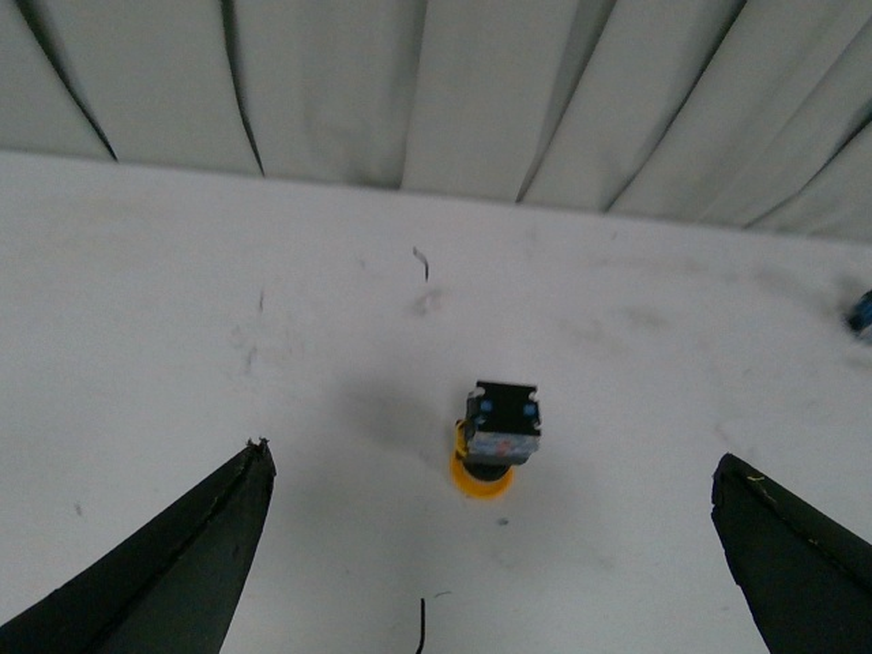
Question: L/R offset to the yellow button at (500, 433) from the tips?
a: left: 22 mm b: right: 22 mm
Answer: b

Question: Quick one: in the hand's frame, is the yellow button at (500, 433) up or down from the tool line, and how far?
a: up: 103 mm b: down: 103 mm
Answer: b

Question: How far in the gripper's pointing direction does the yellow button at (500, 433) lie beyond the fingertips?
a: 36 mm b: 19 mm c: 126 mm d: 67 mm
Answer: c

